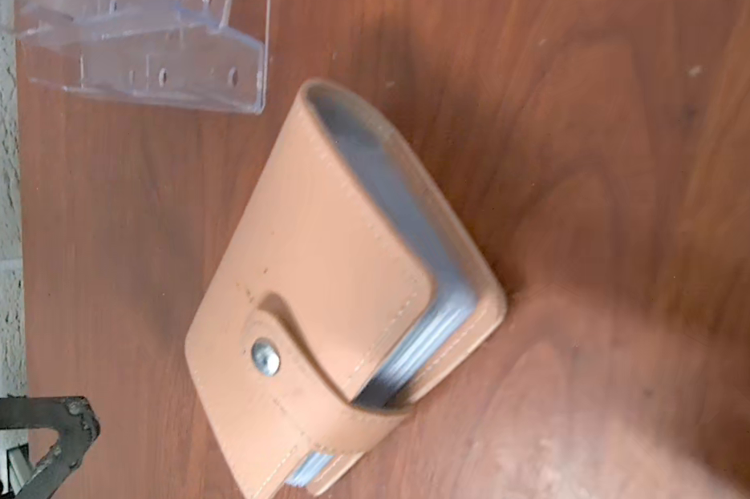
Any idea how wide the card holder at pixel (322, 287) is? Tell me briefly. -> To grasp the card holder at pixel (322, 287), the gripper must open about 6.8 cm.
